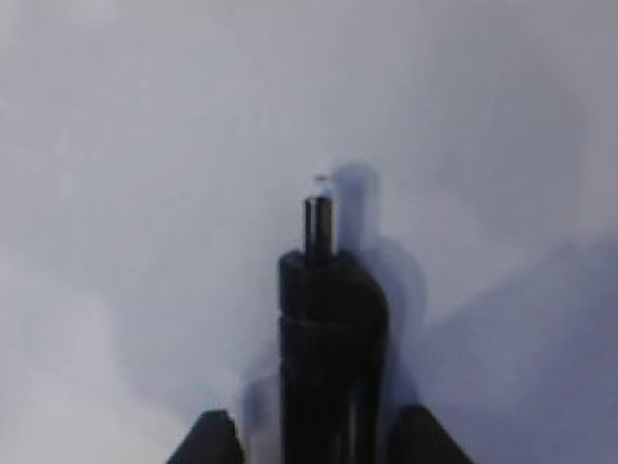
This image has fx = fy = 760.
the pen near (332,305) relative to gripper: right by 0.1 in, up by 1.0 in, back by 0.2 in
